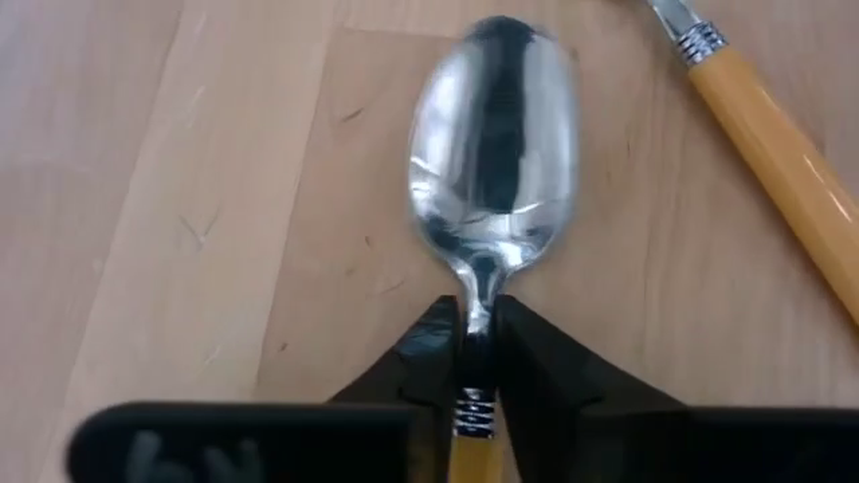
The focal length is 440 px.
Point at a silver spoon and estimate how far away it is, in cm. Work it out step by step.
Position in the image: (493, 161)
Endpoints: (418, 223), (560, 231)
Size in pixels = √((560 - 418)² + (231 - 223)²) = 142 px
Actual size ≈ 2.9 cm
Distance from the camera = focal length × actual size / size in pixels = 440 × 2.9 / 142 = 9.0 cm
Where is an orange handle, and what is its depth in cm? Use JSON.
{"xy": [788, 165], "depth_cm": 9.0}
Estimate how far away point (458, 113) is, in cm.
9.4
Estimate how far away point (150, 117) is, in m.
0.10
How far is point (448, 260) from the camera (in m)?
0.09
